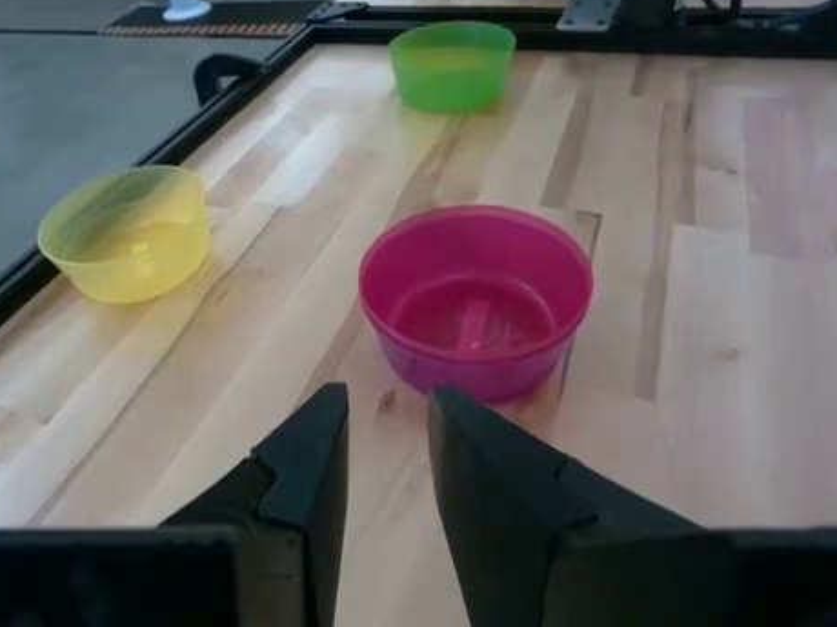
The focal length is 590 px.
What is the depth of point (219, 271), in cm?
43.0
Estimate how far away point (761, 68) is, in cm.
53.9
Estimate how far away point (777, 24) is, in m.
0.541
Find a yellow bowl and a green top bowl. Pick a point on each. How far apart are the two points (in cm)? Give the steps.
Yellow bowl: at (124, 237), depth ≈ 46.7 cm
Green top bowl: at (457, 91), depth ≈ 54.5 cm
Gap across the image ≈ 31.6 cm
Depth gap = 54.5 − 46.7 = 7.8 cm
Total distance = √(gap across the image² + depth gap²) = √(31.6² + 7.8²) = 32.5 cm
